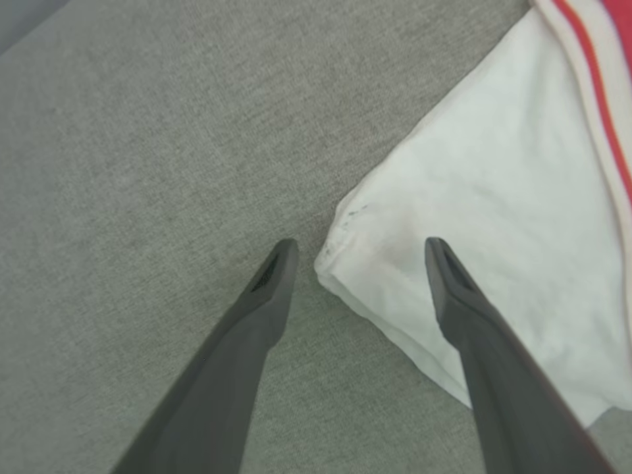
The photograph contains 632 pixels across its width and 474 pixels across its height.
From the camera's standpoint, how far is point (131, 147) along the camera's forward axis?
0.427ft

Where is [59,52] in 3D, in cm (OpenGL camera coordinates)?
(-10.7, 7.7, -13.7)

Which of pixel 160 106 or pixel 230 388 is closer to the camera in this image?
pixel 230 388

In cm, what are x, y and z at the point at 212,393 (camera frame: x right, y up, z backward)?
(-2.0, -3.0, -6.4)

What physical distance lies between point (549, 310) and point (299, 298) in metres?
0.092

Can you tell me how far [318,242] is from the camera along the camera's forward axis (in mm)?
119

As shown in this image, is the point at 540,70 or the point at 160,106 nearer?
the point at 540,70

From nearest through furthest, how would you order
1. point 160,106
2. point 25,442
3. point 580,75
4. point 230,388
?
point 230,388
point 580,75
point 160,106
point 25,442

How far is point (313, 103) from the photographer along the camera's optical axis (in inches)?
4.55

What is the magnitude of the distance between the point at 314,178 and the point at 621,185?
109 millimetres

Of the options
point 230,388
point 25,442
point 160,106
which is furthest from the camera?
point 25,442

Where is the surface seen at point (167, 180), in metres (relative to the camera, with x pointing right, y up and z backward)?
(-0.056, 0.022, -0.128)

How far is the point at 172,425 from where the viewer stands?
0.184 ft

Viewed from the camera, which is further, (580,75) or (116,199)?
(116,199)

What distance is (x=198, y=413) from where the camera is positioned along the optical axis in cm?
6.0

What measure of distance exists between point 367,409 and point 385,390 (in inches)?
0.42

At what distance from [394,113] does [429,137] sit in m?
0.015

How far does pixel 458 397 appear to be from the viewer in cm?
11.8

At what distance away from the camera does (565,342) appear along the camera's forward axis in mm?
109

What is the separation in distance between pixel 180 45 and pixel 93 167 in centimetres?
5.9

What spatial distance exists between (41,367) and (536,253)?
20.8 cm

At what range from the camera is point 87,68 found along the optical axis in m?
0.134

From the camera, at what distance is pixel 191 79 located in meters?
0.124
